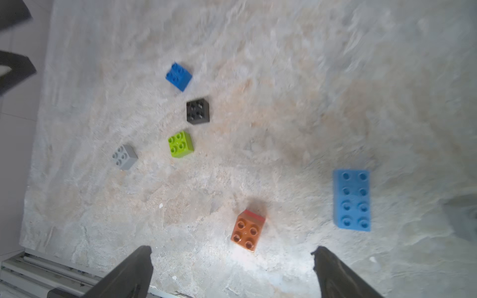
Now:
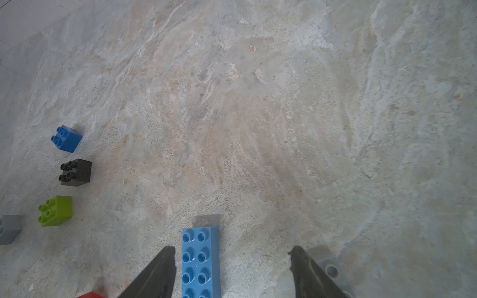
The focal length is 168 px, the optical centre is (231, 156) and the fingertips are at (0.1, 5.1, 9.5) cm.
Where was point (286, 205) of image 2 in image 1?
[439, 159]
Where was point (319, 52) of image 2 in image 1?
out of view
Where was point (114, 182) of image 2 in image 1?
[240, 124]
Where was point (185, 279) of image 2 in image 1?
[344, 207]
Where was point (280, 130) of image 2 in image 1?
[442, 89]
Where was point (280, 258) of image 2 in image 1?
[427, 201]
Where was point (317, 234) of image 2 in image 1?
[469, 185]
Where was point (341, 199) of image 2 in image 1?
out of view
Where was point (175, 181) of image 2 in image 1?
[312, 129]
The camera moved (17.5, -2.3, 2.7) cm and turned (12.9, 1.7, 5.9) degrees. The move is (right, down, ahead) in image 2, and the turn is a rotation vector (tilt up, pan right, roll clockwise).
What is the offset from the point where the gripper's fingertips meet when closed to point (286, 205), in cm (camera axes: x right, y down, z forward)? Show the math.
In image 1: (439, 159)
Lens distortion: small
Corrected for the turn = (439, 159) rotated by (-12.9, -1.7, -5.9) degrees = (431, 176)
Shift in x = 431 − 286 = 145 px
Pixels from centre = 431 − 231 = 200 px
Depth = (focal length × move right − pixels from centre × move ahead) / shift = (168 × 17.5 − 200 × 2.7) / 145 = (2940 − 540) / 145 = 2400 / 145 = 16.6 cm
Right of the camera ≈ 5.5 cm
Down from the camera ≈ 4.5 cm
Offset = (right, down, depth) − fingertips = (5.5, 4.5, 16.6) − (0.1, 5.1, 9.5) = (5.4, -0.6, 7.1) cm
If I closed now, would that point be between the fingertips? no
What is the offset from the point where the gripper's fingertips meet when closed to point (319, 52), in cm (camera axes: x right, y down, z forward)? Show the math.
In image 1: out of view, so can't triangulate
Depth by eye ≈ 19.3 cm
Right of the camera ≈ 10.2 cm
Down from the camera ≈ -11.2 cm
Offset = (right, down, depth) − fingertips = (10.2, -11.2, 19.3) − (0.1, 5.1, 9.5) = (10.1, -16.3, 9.8) cm
If I closed now, would that point be between the fingertips? no
